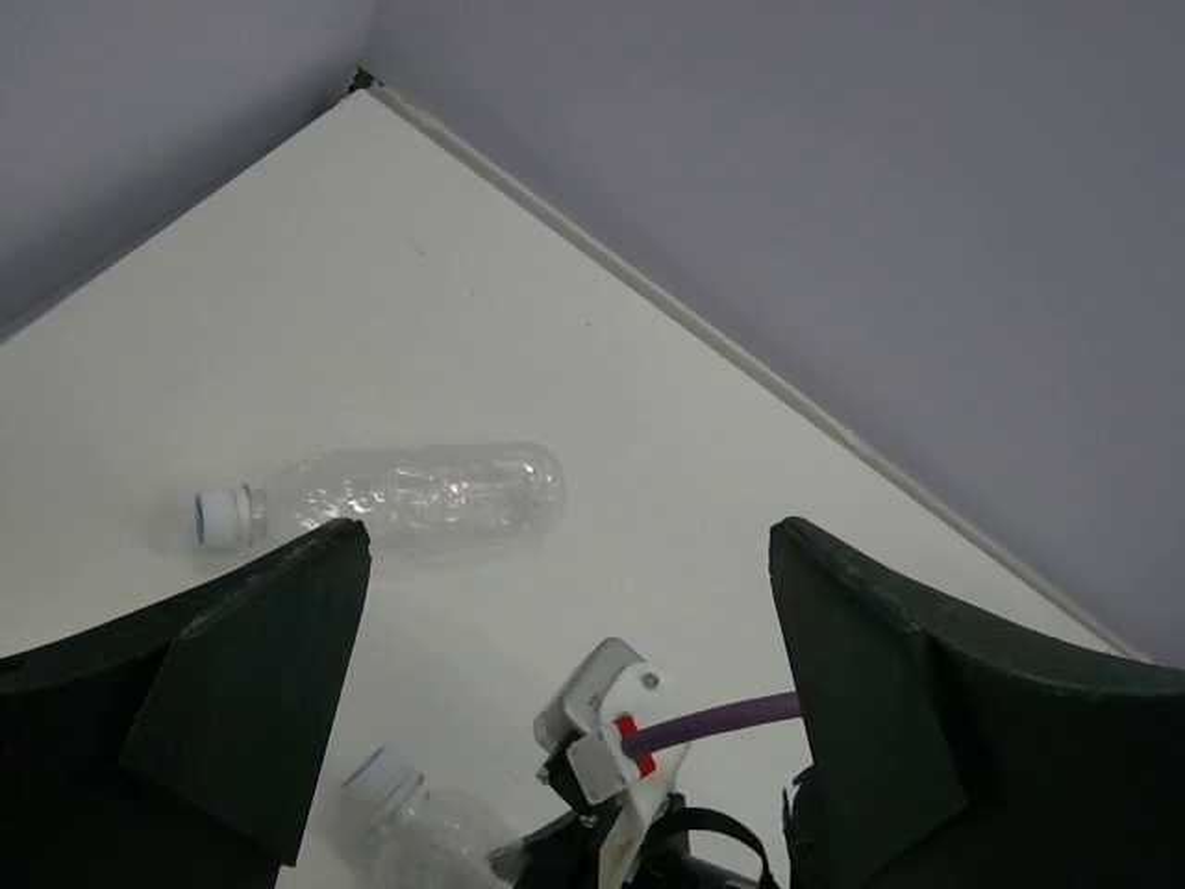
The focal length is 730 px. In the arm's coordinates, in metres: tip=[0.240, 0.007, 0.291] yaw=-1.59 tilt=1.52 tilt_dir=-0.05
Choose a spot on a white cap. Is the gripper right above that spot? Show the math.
White cap: pixel (219, 508)
Going straight down, the gripper lands at: (288, 782)
Offset right in the image ≈ -0.067 m
Offset up in the image ≈ 0.112 m
Image right, in the arm's axes = (cos(yaw), sin(yaw)) = (cos(-1.59), sin(-1.59)) = (-0.019, -1.000)
Image up, in the arm's axes = (-sin(yaw), cos(yaw)) = (1.000, -0.019)
Move = offset right × image right + offset up × image up = -0.067 × (-0.019, -1.000) + 0.112 × (1.000, -0.019) = (0.113, 0.065) m
New position = tip + move = (0.240, 0.007) + (0.113, 0.065) = (0.353, 0.072) m
Distance to move = √(0.113² + 0.065²) = 0.130 m
Lined up (within 0.02 m)? 0.130 ≥ 0.02, so no
